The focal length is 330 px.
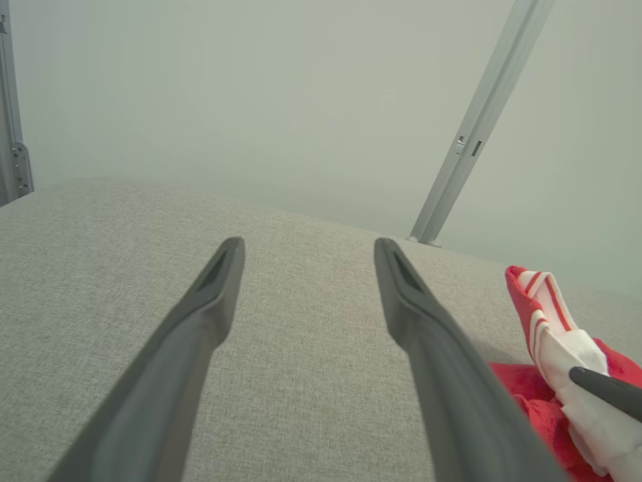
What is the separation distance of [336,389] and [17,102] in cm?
92.1

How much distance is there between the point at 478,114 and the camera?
0.70 meters

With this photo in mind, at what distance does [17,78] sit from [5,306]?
28.86 inches

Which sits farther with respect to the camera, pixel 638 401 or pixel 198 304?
pixel 638 401

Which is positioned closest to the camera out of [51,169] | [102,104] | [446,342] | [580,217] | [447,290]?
[446,342]

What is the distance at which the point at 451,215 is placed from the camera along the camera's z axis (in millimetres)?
818

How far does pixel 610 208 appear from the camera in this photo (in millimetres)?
814

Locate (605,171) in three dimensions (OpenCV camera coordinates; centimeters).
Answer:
(66.0, -16.2, 76.8)

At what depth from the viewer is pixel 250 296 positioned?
294 mm

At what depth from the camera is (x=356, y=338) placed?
28.6 centimetres

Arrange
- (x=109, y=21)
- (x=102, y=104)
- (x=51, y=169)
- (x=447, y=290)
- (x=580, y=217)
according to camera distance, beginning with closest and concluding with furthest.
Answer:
1. (x=447, y=290)
2. (x=109, y=21)
3. (x=102, y=104)
4. (x=51, y=169)
5. (x=580, y=217)

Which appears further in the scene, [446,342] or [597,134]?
[597,134]

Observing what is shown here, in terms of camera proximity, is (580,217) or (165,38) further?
(580,217)

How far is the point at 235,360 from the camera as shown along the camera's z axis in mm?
236

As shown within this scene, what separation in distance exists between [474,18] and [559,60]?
0.660 feet

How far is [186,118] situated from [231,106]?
0.11 meters

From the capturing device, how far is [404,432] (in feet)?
0.75

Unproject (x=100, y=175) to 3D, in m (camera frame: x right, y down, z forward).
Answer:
(-0.535, -0.161, 0.751)

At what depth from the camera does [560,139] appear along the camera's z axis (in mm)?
732

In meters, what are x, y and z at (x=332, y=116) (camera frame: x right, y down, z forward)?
(0.026, -0.269, 0.698)

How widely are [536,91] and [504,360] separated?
62.8cm

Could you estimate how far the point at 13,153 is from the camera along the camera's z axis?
71.1cm

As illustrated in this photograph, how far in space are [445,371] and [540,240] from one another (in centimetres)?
95.1
